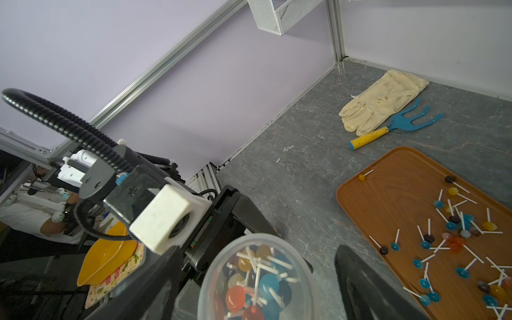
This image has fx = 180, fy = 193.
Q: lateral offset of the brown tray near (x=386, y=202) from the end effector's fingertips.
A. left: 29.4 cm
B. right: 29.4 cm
B. right: 29.4 cm
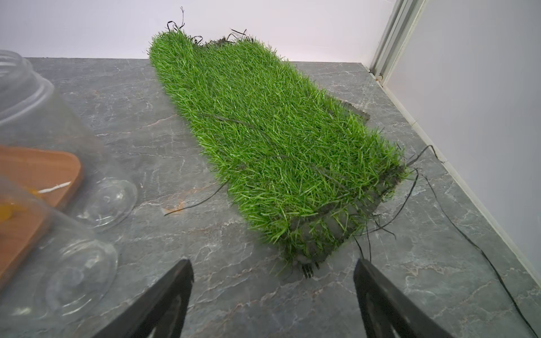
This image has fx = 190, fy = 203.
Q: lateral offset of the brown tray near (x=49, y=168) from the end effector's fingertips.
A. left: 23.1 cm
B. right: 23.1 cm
A. left: 23.1 cm
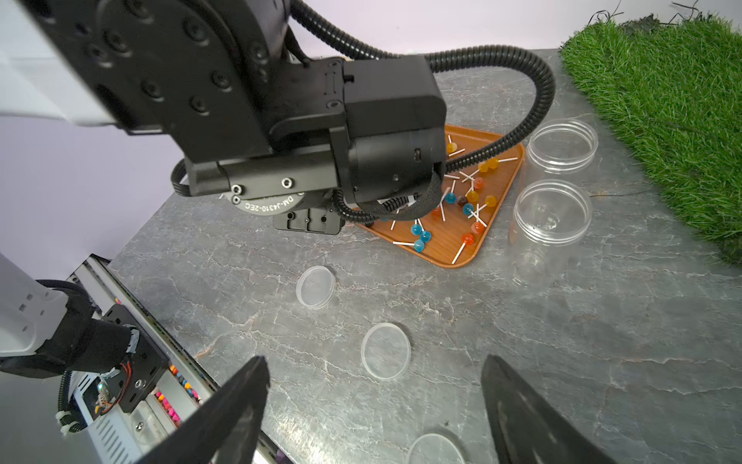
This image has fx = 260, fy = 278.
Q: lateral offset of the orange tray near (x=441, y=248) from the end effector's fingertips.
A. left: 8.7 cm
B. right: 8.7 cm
B. right: 8.7 cm
